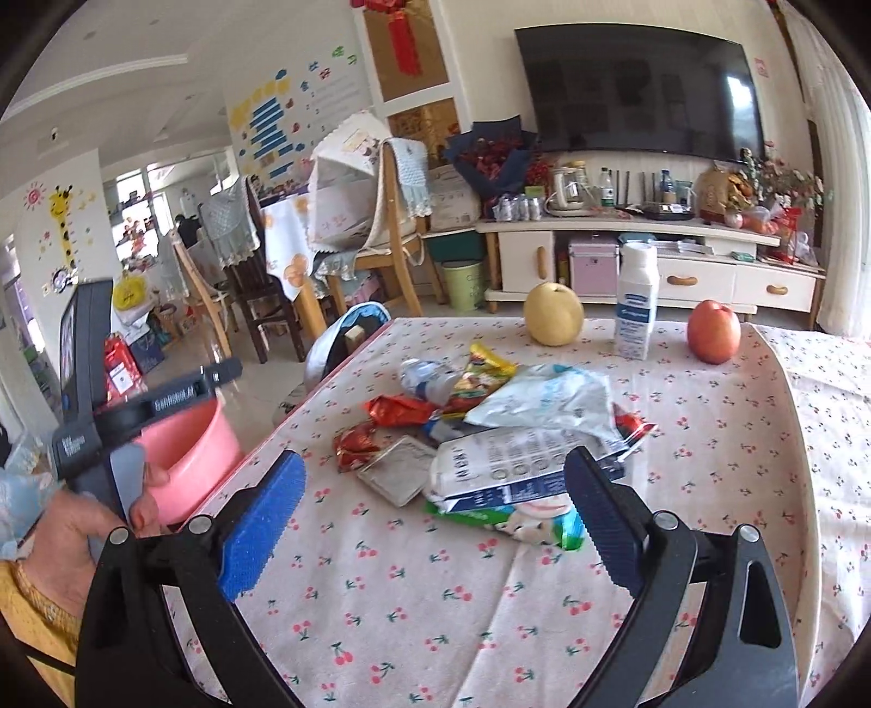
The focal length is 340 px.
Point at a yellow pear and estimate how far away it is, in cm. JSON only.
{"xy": [552, 322], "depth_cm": 39.4}
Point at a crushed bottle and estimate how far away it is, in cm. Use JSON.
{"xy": [430, 376], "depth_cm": 36.1}
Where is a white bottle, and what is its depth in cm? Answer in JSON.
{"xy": [634, 303], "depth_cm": 32.9}
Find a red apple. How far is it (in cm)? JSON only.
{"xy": [713, 330], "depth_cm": 29.6}
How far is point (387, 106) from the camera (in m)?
1.483
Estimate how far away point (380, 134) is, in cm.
120.7
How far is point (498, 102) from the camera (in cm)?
128.1
